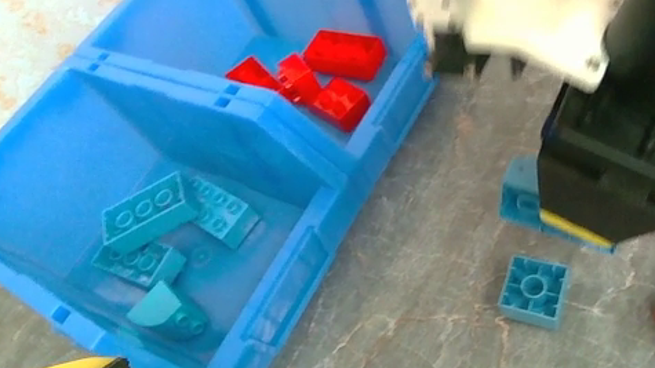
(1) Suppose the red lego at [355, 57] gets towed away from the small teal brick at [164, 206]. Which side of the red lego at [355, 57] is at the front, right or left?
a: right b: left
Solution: a
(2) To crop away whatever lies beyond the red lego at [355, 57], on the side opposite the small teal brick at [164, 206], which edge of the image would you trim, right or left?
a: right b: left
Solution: a
